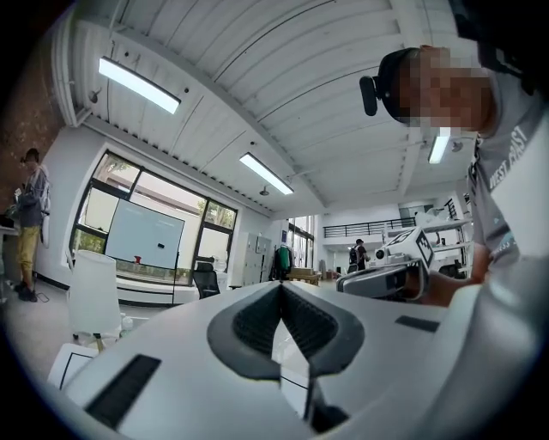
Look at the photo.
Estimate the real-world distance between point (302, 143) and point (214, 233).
2.87 m
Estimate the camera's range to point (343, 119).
1.28 m
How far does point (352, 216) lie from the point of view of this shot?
4.96 m
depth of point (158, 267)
1.63 m
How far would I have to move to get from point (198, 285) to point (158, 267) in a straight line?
0.78 m
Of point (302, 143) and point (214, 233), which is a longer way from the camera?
Point (214, 233)
